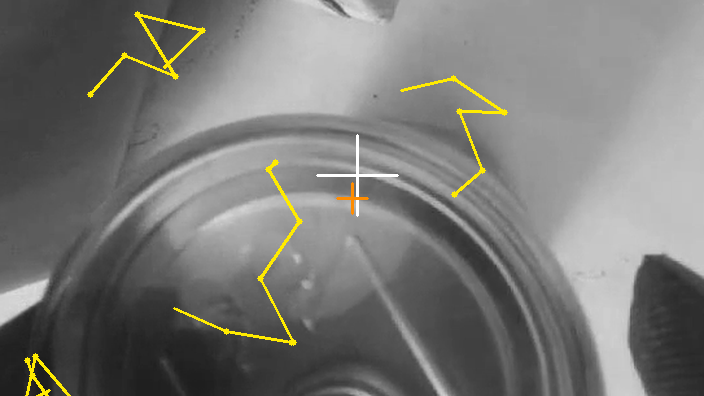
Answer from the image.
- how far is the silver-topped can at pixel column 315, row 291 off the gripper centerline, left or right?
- It comes to 0.4 inches to the left.
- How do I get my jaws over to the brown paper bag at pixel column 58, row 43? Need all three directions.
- 2.8 inches to the left, 1.6 inches up and 1.5 inches forward in the hand's frame.
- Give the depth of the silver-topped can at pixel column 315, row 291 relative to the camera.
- I'd say 3.4 inches.
